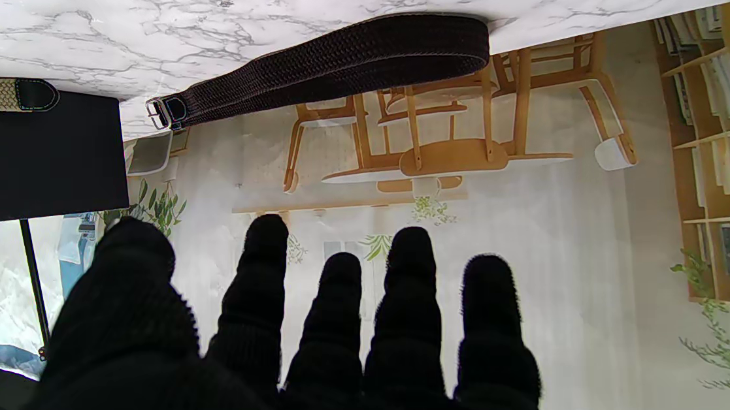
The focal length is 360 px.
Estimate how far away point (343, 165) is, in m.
0.707
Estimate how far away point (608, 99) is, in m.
0.557
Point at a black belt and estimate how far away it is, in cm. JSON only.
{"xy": [396, 50], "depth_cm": 29.3}
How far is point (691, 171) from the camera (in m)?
0.519
